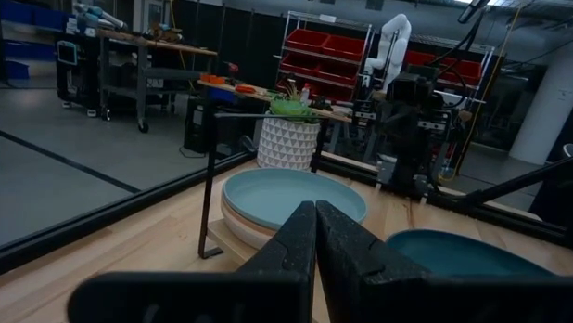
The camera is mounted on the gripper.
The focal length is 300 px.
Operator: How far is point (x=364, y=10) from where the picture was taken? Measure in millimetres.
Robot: 4417
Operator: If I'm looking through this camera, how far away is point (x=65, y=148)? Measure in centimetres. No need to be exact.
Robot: 258
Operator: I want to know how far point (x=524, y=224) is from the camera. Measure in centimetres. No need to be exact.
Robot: 65
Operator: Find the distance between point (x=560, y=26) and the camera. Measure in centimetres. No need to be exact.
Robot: 364
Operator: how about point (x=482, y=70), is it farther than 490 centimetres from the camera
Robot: No.
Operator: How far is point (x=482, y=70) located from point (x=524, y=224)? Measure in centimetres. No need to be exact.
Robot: 329
